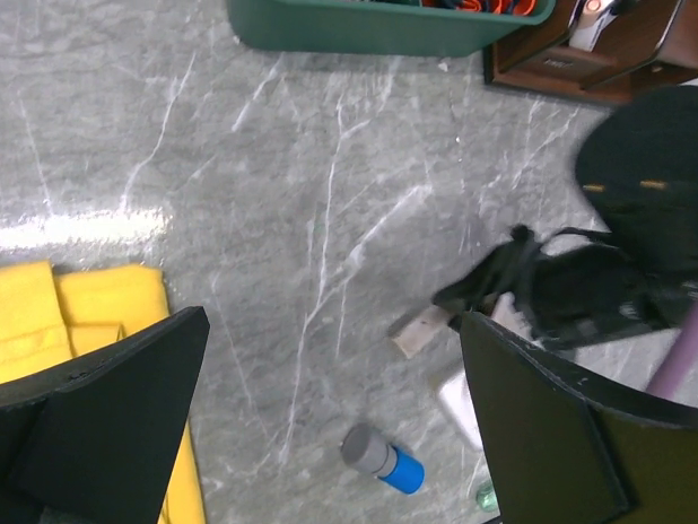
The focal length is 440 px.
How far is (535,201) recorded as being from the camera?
428 millimetres

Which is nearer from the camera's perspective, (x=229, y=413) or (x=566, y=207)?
(x=229, y=413)

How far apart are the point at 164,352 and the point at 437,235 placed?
30.0cm

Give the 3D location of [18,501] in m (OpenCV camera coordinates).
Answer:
(-0.052, 0.037, 0.068)

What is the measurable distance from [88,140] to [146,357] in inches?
9.20

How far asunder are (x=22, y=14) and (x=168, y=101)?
0.09m

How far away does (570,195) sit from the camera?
447 millimetres

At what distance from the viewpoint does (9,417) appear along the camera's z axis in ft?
0.21

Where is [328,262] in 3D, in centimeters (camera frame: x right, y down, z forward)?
(-1.6, 0.1, 34.4)

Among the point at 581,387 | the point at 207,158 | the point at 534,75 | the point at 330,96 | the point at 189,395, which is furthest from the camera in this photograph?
the point at 534,75

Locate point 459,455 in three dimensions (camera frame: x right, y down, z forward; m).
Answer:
(0.098, 0.173, 0.390)

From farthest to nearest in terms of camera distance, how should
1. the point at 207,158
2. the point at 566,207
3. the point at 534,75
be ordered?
the point at 566,207 → the point at 534,75 → the point at 207,158

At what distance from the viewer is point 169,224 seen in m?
0.30

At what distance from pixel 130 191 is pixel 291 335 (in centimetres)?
14.9

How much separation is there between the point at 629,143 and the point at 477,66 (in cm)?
27.0

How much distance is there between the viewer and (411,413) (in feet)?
1.22

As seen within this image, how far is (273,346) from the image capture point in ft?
1.07

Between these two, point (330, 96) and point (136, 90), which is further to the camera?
point (330, 96)

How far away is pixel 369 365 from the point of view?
35.7 cm

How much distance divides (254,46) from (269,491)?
1.067 ft

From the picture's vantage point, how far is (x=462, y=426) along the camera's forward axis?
19.4 centimetres

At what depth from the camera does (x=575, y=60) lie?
0.38 m
